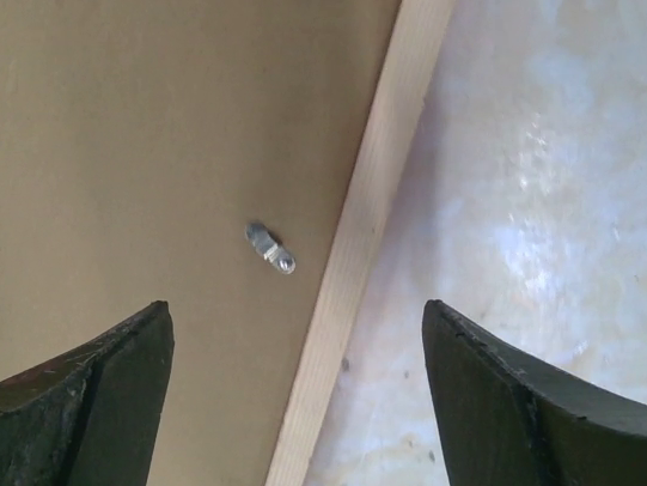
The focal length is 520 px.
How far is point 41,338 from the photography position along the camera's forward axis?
0.766 feet

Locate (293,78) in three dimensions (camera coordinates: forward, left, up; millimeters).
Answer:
(186, 11, 59)

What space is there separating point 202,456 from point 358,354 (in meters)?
0.093

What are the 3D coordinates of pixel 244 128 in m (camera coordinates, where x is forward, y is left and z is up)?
(0.193, 0.030, 0.043)

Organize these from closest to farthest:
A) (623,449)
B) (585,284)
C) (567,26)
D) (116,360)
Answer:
(623,449) < (116,360) < (567,26) < (585,284)

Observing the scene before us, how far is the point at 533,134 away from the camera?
18.1cm

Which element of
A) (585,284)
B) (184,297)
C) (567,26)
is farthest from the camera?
(184,297)

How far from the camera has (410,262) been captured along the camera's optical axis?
0.657ft

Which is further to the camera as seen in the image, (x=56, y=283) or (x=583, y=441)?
(x=56, y=283)

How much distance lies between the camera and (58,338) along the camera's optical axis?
0.232m

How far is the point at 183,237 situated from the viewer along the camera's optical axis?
8.21 inches

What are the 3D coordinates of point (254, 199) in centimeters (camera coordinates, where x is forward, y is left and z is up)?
(20.0, 2.7, 1.7)

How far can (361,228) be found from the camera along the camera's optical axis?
7.82 inches

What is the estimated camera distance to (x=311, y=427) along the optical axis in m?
0.228

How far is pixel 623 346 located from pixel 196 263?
169 mm

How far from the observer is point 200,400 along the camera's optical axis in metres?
0.231

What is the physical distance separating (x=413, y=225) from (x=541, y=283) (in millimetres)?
52

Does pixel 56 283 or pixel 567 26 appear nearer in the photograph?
pixel 567 26

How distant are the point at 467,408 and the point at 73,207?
0.176 meters

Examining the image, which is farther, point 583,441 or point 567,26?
point 567,26

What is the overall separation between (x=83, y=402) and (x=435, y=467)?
0.179 m

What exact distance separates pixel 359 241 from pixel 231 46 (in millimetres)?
86

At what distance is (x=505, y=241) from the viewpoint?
19.3cm
